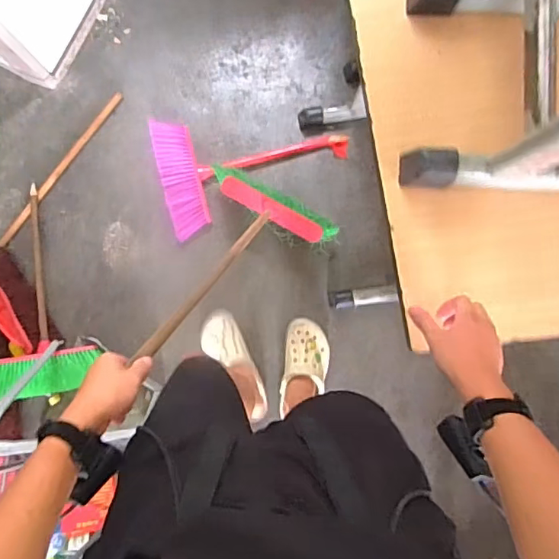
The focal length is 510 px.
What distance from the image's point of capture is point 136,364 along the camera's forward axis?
63.6 cm

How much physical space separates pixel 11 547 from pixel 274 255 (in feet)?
3.62

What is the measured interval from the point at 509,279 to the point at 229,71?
41.93 inches

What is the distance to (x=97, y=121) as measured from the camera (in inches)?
58.04

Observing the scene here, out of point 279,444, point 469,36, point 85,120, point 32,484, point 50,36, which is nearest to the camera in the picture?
point 32,484

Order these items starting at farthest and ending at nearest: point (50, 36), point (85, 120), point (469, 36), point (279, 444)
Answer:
point (85, 120)
point (50, 36)
point (469, 36)
point (279, 444)

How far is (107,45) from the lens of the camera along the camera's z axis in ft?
4.91

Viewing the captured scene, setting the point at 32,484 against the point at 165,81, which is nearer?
the point at 32,484

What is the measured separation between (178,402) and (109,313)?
2.632 feet

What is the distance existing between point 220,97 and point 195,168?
0.842ft

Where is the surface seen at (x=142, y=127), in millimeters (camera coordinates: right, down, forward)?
(-413, -459, 1479)

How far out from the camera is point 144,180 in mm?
1482

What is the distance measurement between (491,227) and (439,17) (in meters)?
0.32

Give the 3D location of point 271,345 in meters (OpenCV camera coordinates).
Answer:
(-0.030, 0.184, 1.502)

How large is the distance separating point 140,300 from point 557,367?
3.820 feet

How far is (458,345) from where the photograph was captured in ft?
2.08

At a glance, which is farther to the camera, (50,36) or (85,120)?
(85,120)

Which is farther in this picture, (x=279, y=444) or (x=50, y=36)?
(x=50, y=36)

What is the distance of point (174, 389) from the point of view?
2.691 ft

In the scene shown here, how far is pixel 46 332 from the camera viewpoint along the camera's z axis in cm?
142.0

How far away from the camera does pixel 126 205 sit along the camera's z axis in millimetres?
1467

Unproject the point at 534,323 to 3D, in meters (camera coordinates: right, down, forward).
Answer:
(0.366, 0.061, 0.812)

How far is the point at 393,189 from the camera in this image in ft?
2.49
